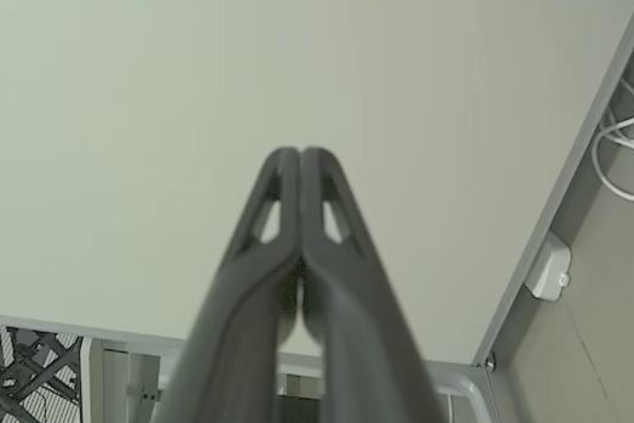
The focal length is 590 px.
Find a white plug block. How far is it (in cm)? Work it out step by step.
Position in the image: (549, 268)
Opposite edges: (539, 299), (562, 244)
Apparent span = √((562 - 539)² + (299 - 244)²) = 60 px
True span ≈ 9.5 cm
Depth = focal length · true span / apparent span = 590 · 9.5 / 60 = 93.4 cm
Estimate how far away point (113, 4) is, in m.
0.700
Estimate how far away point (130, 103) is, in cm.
76.4
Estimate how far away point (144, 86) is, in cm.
75.4
